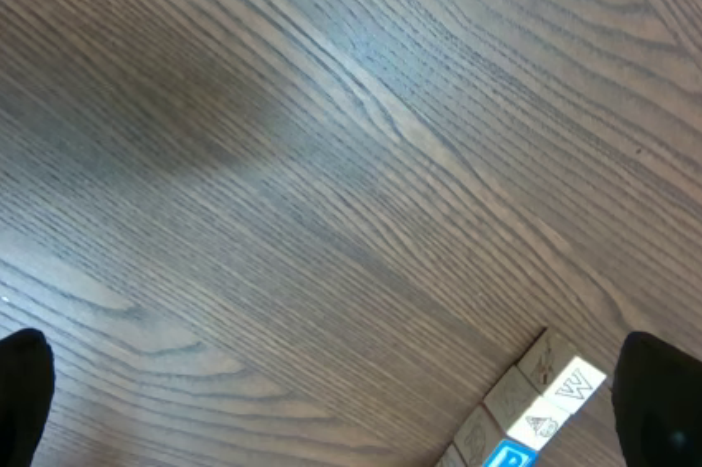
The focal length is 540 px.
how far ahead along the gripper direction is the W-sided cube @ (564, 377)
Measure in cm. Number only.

14.9

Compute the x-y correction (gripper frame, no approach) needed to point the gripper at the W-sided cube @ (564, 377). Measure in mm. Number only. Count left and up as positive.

-134, -165

